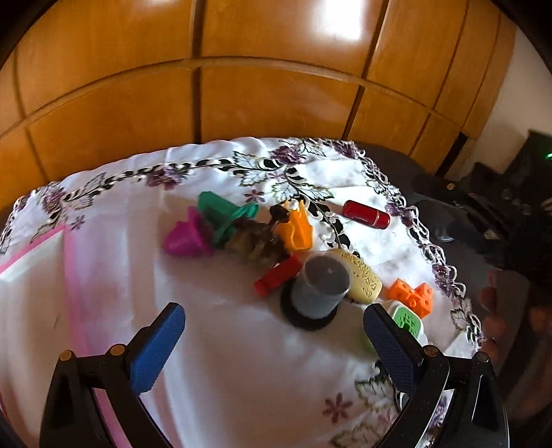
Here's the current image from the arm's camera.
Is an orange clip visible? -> yes
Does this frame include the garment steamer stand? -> no
